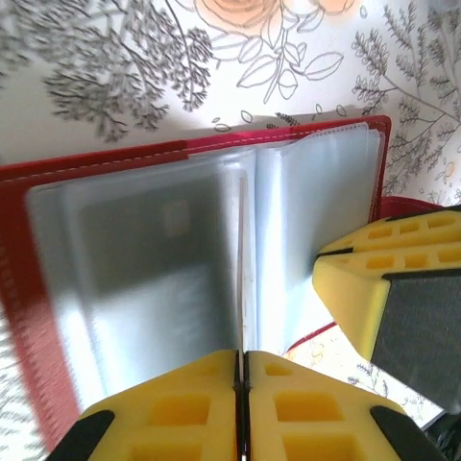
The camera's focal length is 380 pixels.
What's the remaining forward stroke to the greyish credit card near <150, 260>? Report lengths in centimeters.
3.2 cm

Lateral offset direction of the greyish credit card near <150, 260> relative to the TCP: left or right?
Left

